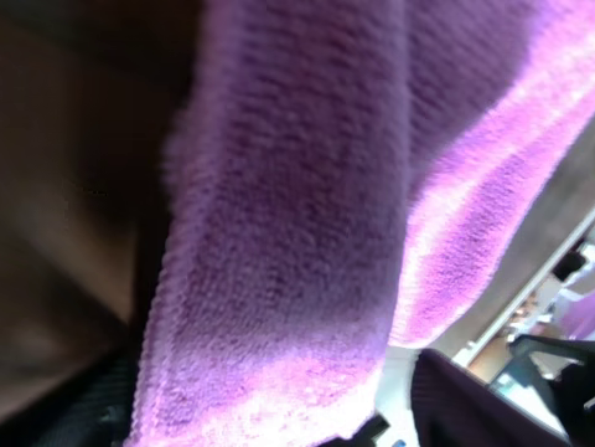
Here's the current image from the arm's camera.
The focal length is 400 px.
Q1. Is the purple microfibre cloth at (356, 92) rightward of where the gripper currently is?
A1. yes

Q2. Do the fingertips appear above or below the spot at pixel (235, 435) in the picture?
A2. above

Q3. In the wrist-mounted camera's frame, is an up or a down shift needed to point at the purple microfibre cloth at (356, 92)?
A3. up

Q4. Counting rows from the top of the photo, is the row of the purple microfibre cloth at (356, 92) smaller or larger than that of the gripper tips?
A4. smaller

